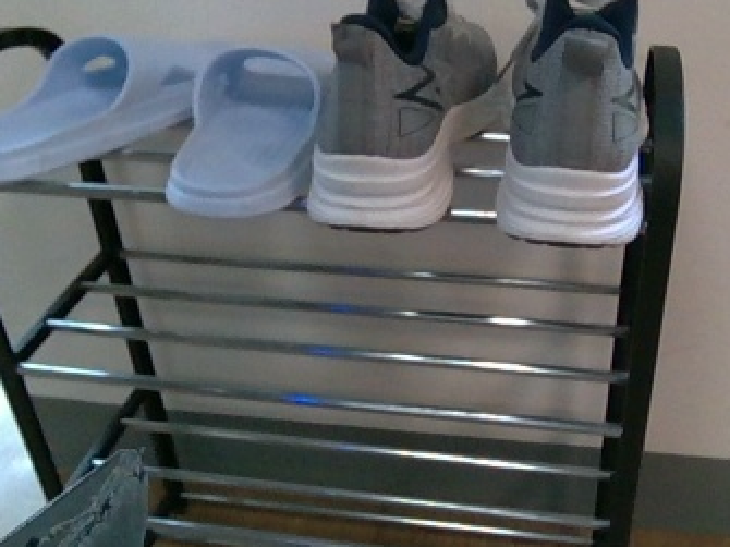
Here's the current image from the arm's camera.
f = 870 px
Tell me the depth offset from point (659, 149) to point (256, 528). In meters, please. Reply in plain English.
From the camera, point (256, 528) is more distant than point (659, 149) by 0.475 meters.
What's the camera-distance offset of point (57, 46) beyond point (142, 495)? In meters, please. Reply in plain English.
Point (57, 46) is more remote from the camera than point (142, 495) by 0.523 meters.
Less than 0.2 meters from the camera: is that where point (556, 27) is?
Nope.
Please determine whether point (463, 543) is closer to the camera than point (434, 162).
Nope.
